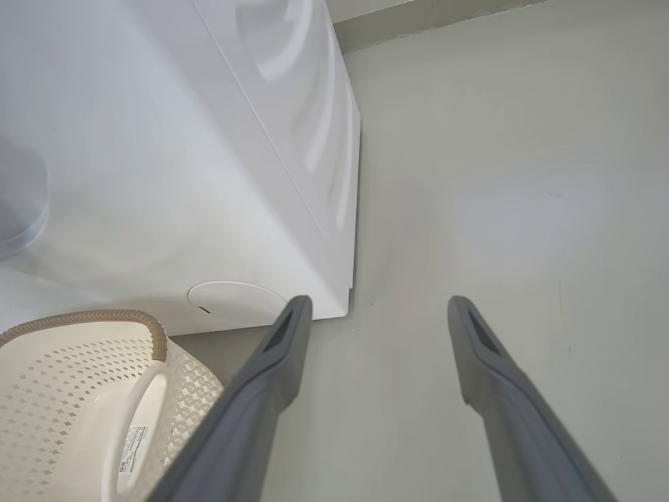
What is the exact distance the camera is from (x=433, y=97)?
618mm

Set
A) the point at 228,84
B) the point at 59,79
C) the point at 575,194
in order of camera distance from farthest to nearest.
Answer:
1. the point at 575,194
2. the point at 228,84
3. the point at 59,79

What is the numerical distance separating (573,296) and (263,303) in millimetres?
338

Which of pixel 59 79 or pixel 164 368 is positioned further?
pixel 164 368

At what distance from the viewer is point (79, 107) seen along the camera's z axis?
20.3cm

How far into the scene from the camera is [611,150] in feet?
1.369

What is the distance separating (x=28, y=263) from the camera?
0.345 metres

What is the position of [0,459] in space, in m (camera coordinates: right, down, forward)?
(-0.391, 0.244, 0.409)

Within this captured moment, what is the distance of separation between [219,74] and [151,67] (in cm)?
4.8

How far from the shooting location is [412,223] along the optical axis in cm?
47.3

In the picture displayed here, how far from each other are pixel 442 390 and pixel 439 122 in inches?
17.33

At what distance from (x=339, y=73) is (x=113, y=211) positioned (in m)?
0.379

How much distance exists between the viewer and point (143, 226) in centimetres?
28.8

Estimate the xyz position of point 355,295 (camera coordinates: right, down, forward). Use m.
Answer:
(0.028, 0.059, 0.442)

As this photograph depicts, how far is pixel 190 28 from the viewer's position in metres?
0.196

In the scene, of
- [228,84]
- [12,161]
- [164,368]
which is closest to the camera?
[228,84]

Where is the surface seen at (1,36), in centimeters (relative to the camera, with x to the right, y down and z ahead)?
(-16.5, -10.6, 17.2)

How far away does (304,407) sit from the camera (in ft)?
1.269

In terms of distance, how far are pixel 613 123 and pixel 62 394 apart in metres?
0.846

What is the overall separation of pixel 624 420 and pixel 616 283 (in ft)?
0.453

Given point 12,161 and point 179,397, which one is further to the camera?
point 179,397

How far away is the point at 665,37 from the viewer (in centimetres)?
49.5

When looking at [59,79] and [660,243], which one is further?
[660,243]
